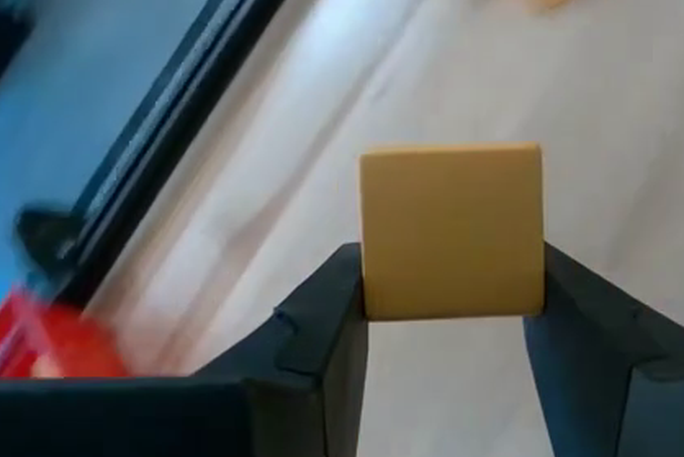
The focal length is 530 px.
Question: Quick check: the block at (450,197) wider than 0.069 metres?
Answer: No.

